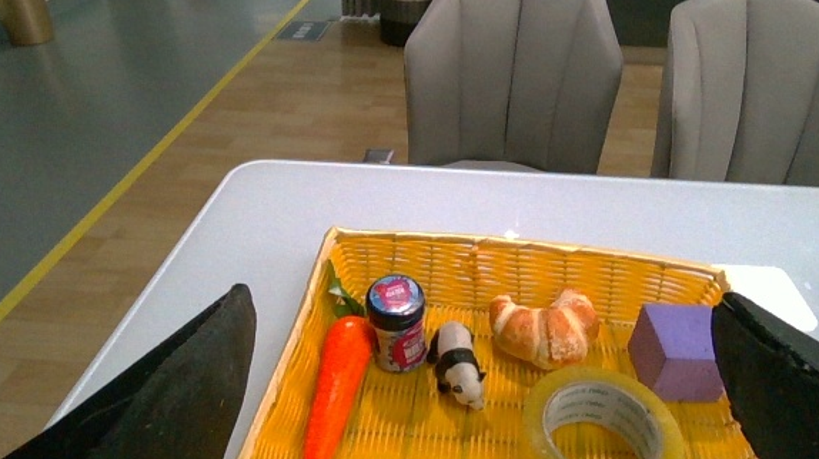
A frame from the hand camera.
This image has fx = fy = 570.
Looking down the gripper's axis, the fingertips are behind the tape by 0.21 m.
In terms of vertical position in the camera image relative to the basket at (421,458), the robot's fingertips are further up.
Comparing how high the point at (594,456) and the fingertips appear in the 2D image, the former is lower.
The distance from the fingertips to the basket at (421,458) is 0.37 m.
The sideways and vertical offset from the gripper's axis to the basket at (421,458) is 0.01 m left and 0.32 m down.
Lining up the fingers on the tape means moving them 0.13 m right and 0.29 m down.
